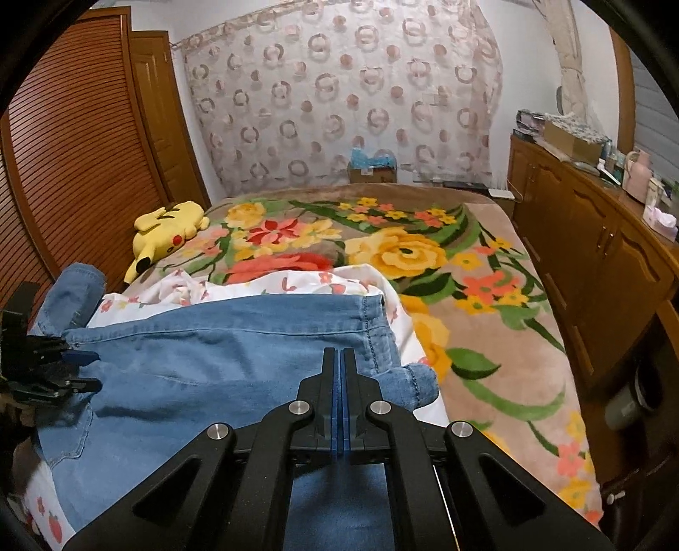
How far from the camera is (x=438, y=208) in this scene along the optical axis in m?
1.072

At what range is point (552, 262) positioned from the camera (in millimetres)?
980

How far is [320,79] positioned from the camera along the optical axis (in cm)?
135.3

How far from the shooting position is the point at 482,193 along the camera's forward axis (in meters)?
1.523

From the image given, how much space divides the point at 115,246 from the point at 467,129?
2078mm

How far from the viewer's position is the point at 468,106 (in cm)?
126.4

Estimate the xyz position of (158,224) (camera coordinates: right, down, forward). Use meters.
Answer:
(-0.748, -0.312, 0.974)

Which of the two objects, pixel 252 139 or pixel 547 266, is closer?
pixel 547 266

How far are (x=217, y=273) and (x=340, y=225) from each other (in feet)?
1.642

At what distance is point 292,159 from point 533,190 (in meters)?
1.589

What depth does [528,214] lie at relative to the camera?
1.190m

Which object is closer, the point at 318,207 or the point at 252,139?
the point at 318,207

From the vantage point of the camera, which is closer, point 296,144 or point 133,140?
point 133,140

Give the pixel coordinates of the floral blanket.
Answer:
[489,296]

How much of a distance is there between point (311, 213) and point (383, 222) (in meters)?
0.327

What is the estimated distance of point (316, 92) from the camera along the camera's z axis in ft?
4.654

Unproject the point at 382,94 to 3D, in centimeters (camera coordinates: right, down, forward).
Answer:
(33.0, -129.7, 135.9)

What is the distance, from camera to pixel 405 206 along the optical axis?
3.648 feet
